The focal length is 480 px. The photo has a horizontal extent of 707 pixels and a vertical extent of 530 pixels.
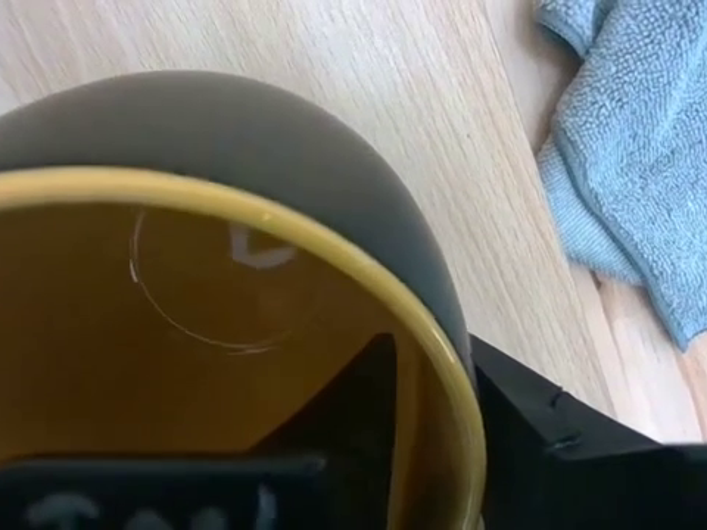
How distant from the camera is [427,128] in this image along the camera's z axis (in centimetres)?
15.8

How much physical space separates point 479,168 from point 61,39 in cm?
13.4

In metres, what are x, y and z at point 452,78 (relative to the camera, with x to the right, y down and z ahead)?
(0.033, -0.061, 0.155)

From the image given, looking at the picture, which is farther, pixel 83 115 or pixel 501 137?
pixel 501 137

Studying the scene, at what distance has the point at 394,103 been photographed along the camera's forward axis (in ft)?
0.508

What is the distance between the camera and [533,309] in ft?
0.588

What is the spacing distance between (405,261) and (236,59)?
110mm

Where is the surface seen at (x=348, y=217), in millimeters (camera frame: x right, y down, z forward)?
(-1, -6, 64)

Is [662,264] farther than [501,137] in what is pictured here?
Yes

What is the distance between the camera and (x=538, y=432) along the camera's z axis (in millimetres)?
60

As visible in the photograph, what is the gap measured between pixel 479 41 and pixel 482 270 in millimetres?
77

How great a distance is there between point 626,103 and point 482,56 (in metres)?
0.082

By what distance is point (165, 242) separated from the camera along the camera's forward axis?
150 mm

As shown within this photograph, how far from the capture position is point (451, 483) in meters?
0.079

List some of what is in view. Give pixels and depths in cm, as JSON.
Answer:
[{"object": "matt dark mug", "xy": [271, 162], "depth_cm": 6.5}, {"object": "grey-blue cloth", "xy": [700, 147], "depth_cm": 21.2}]

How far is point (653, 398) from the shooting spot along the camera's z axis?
0.849 feet

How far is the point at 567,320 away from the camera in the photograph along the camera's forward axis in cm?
18.3

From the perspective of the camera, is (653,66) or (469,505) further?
(653,66)
